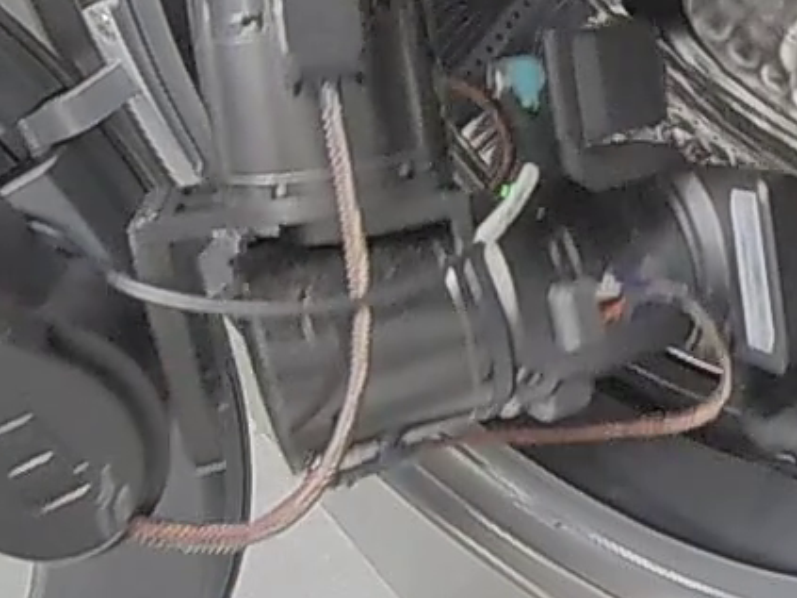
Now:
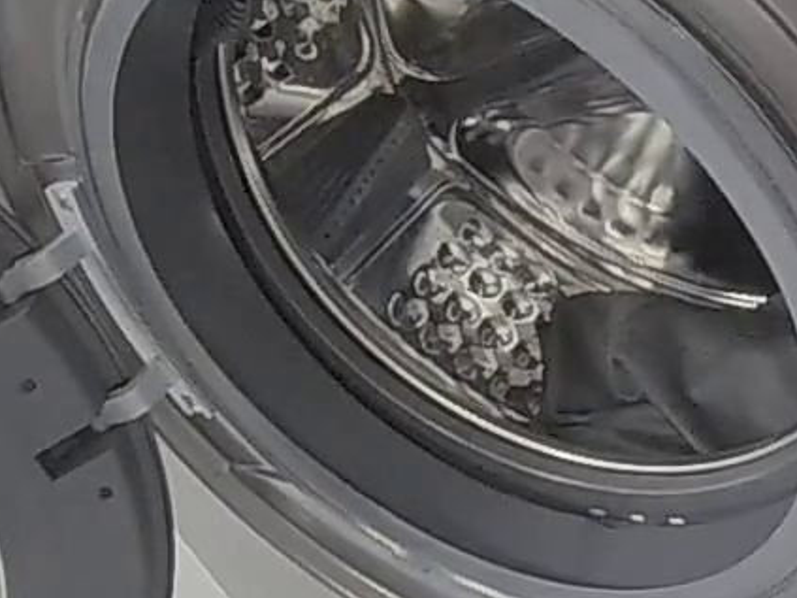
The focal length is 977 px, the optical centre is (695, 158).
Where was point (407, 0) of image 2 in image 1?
out of view
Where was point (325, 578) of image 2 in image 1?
[429, 510]
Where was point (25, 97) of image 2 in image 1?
out of view
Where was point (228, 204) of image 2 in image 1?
hidden
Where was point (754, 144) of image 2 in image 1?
out of view
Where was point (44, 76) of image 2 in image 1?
out of view
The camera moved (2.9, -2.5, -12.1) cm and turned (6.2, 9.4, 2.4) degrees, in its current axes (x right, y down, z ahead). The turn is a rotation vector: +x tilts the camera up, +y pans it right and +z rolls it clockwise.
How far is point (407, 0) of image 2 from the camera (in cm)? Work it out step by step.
In image 1: out of view, so can't triangulate
Estimated depth ≈ 67.0 cm
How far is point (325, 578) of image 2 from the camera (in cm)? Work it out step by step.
In image 1: (429, 510)
Lens distortion: too large to triangulate
Estimated depth ≈ 47.4 cm
